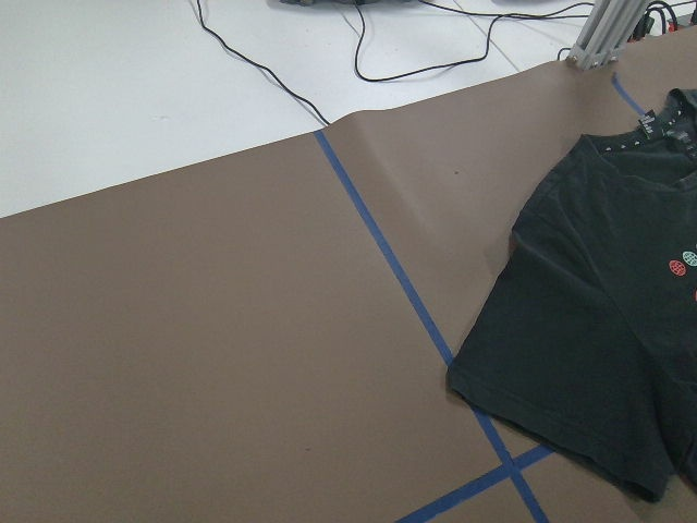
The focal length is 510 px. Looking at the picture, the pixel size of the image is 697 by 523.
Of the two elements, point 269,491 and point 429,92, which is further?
point 429,92

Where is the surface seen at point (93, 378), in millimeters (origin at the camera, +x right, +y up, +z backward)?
(-212, -95, -420)

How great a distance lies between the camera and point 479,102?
0.626 metres

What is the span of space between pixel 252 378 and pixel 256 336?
3.9 centimetres

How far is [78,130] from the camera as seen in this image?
27.37 inches

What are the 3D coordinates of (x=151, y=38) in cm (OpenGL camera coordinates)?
(-31.4, 36.0, -80.5)

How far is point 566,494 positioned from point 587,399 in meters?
0.082

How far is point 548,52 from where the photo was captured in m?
0.867

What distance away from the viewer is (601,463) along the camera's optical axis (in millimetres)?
411

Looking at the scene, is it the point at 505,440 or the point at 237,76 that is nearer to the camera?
the point at 505,440

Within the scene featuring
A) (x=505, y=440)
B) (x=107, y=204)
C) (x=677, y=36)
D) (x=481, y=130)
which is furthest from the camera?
(x=677, y=36)

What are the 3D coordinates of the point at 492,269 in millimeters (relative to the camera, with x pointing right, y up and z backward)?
(143, -5, -504)

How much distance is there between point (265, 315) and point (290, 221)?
0.107 metres

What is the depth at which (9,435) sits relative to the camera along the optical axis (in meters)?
0.393

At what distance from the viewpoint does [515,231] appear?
0.520 metres

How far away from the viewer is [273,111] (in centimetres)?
74.6

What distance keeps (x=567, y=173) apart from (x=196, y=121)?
49.8 centimetres

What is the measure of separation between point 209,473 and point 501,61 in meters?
0.768

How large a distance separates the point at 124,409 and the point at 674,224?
57.3 cm

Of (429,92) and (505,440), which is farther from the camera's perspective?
(429,92)

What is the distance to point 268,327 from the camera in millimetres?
455

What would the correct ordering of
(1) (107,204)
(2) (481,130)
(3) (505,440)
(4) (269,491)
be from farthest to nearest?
1. (2) (481,130)
2. (1) (107,204)
3. (3) (505,440)
4. (4) (269,491)

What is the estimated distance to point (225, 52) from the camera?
2.633ft
